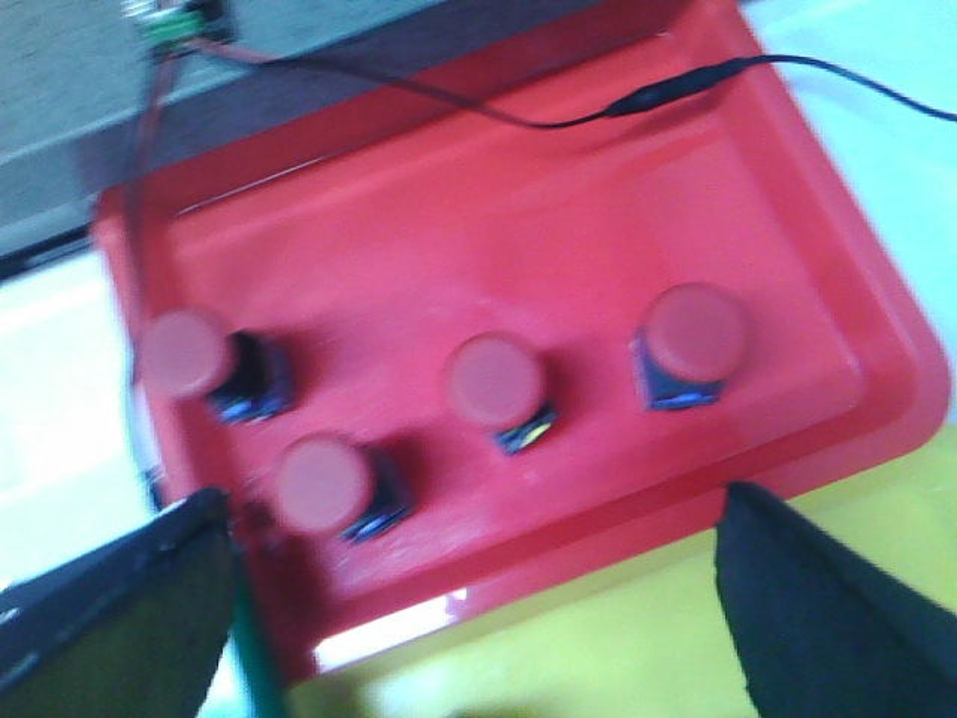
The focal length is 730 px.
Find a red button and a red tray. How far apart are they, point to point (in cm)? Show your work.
Red button: pixel (696, 325), depth ≈ 27.0 cm
Red tray: pixel (459, 228), depth ≈ 37.2 cm
Offset across the image ≈ 10.2 cm
Depth offset = 37.2 - 27.0 = 10.2 cm
Distance = √(offset across the image² + depth offset²) = √(10.2² + 10.2²) = 14.4 cm
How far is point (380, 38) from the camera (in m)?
0.304
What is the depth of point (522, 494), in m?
0.336
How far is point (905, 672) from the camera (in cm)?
7.0
